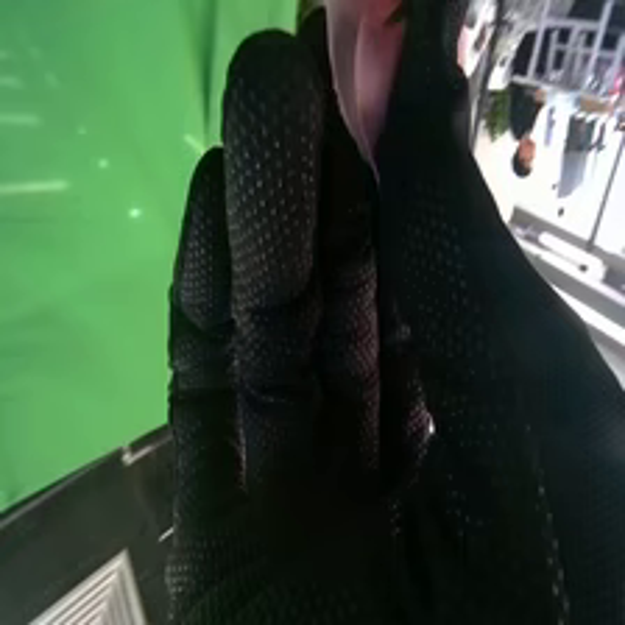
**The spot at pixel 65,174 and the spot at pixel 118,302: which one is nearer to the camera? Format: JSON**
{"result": "spot at pixel 65,174"}

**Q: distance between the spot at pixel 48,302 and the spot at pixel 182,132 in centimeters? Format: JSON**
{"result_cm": 48.0}

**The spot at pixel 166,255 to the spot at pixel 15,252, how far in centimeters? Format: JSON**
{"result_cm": 39.0}

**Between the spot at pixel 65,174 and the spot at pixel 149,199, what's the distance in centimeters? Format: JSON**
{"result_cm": 21.9}

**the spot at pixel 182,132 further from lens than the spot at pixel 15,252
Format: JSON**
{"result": true}

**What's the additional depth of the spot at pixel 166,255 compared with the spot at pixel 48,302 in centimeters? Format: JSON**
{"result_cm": 20.7}

